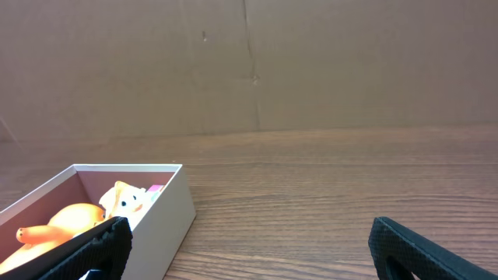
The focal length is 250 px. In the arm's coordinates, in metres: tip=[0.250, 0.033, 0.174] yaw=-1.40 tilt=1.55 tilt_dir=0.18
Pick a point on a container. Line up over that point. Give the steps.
Container: pixel (180, 210)
Spot straight below the gripper: below the image
Error right in the image ≈ -0.108 m
Error up in the image ≈ 0.191 m
Image right, in the arm's axes = (cos(yaw), sin(yaw)) = (cos(-1.40), sin(-1.40)) = (0.170, -0.985)
Image up, in the arm's axes = (-sin(yaw), cos(yaw)) = (0.985, 0.170)
Move = error right * image right + error up * image up = -0.108 * (0.170, -0.985) + 0.191 * (0.985, 0.170) = (0.170, 0.139) m
Goal = tip + move = (0.250, 0.033) + (0.170, 0.139) = (0.420, 0.172) m
Distance to move = sqrt(0.170^2 + 0.139^2) = 0.220 m
Already lined up (within 0.02 m)? 0.220 >= 0.02, so no
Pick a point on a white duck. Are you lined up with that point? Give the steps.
White duck: pixel (124, 200)
Spot straight below the gripper: below the image
Error right in the image ≈ -0.161 m
Error up in the image ≈ 0.167 m
Image right, in the arm's axes = (cos(yaw), sin(yaw)) = (cos(-1.40), sin(-1.40)) = (0.170, -0.985)
Image up, in the arm's axes = (-sin(yaw), cos(yaw)) = (0.985, 0.170)
Move = error right * image right + error up * image up = -0.161 * (0.170, -0.985) + 0.167 * (0.985, 0.170) = (0.137, 0.187) m
Goal = tip + move = (0.250, 0.033) + (0.137, 0.187) = (0.387, 0.220) m
Distance to move = sqrt(0.137^2 + 0.187^2) = 0.232 m
Lined up (within 0.02 m)? 0.232 >= 0.02, so no
